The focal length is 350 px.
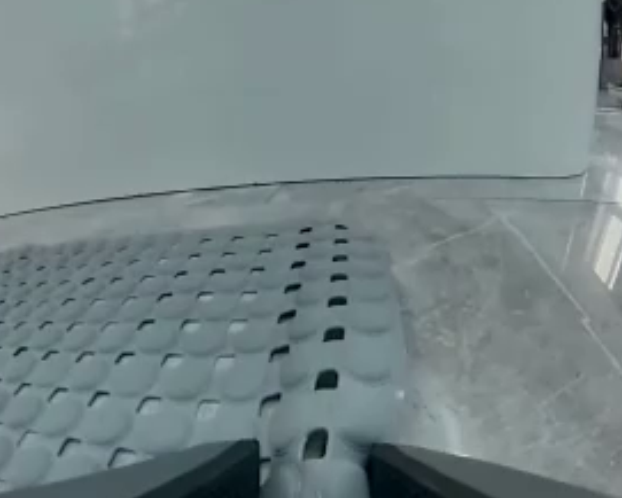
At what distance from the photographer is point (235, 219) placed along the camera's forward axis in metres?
0.324

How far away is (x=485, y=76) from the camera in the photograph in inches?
11.51

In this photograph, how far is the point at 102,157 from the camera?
408 mm

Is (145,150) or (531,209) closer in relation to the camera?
(531,209)

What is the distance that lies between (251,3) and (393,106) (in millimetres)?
171

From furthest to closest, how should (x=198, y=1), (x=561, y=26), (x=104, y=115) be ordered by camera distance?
(x=104, y=115) > (x=198, y=1) > (x=561, y=26)

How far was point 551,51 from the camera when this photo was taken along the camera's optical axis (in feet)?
0.876

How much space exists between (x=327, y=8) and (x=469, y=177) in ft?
0.715

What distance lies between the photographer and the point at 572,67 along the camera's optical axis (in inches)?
10.59

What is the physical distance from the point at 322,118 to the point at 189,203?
173mm

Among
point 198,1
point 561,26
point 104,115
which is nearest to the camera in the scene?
point 561,26

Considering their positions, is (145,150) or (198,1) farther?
(145,150)

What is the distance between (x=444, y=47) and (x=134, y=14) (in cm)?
32.0

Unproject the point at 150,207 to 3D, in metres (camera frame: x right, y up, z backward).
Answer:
(-0.192, 0.051, -0.397)

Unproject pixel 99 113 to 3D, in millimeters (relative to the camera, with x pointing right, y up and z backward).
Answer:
(-258, 168, -379)

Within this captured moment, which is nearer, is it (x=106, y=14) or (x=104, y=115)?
(x=106, y=14)

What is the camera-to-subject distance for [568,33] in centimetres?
25.6

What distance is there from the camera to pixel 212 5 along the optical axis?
30.4cm

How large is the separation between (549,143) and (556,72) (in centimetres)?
7.1

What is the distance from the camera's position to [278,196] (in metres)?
0.355

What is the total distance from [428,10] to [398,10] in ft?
0.089

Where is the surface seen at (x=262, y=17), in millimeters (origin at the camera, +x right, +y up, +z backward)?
(-47, 224, -304)

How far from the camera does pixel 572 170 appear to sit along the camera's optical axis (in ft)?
1.035
